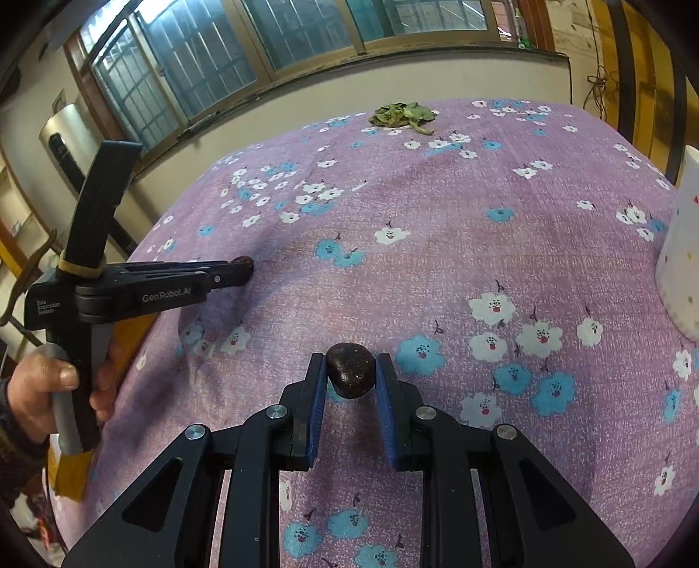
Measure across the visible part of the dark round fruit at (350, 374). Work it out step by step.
Physical size ≈ 2.6 cm
Edges: (349, 343), (352, 398)
Size in the image = √((352 − 349)² + (398 − 343)²) = 55 px
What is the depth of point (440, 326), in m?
0.141
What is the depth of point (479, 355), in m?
0.124
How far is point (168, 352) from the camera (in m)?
0.201
